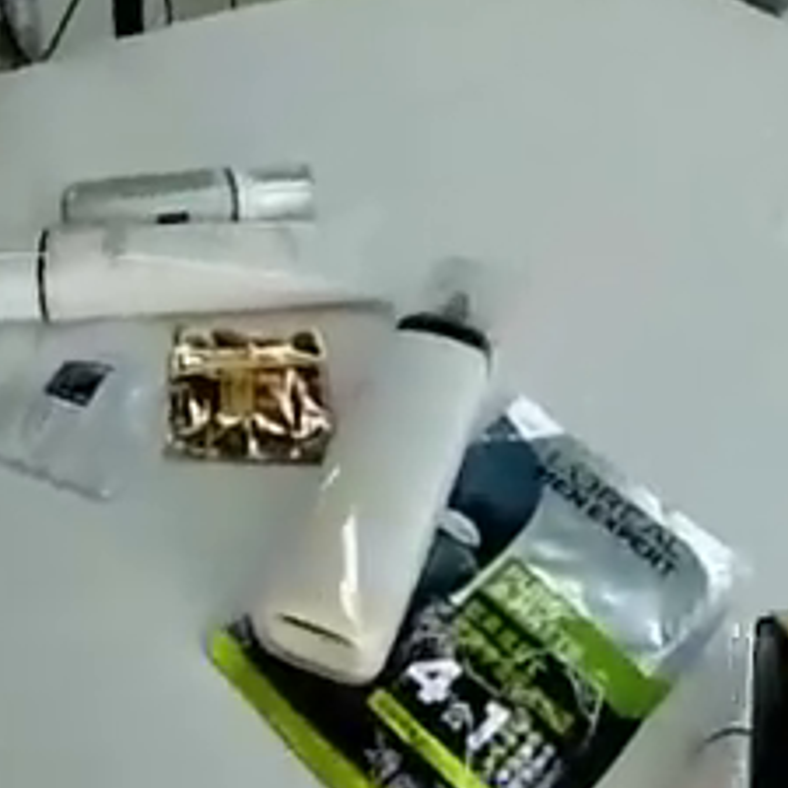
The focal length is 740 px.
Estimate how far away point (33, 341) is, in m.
0.300
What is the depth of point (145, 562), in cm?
23.1
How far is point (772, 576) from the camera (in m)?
0.234
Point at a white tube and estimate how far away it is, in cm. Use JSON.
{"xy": [85, 267], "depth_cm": 29.5}
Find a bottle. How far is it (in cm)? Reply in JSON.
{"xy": [334, 600], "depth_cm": 18.8}
